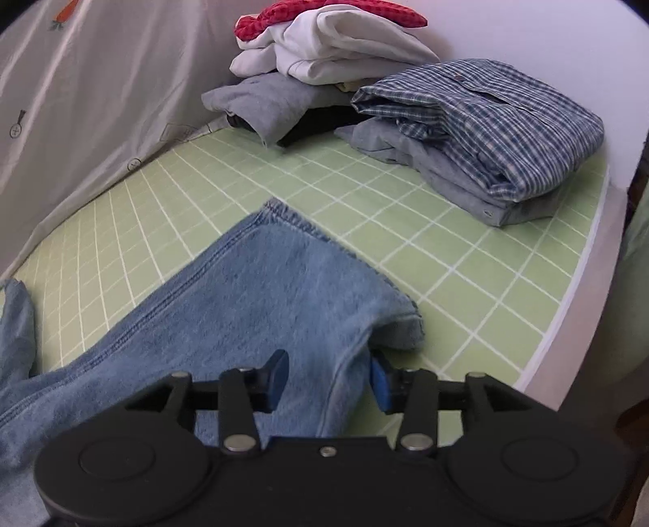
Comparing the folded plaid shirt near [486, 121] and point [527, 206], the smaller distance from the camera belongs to the folded plaid shirt near [486, 121].
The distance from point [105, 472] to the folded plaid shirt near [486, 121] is 30.5 cm.
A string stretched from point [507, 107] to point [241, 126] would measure 43.8 cm.
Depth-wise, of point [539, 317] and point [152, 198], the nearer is point [539, 317].
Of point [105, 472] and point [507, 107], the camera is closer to point [105, 472].
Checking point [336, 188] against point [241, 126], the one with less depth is point [336, 188].
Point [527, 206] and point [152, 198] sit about 47.8 cm from each other.
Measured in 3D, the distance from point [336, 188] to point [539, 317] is 23.9 cm.
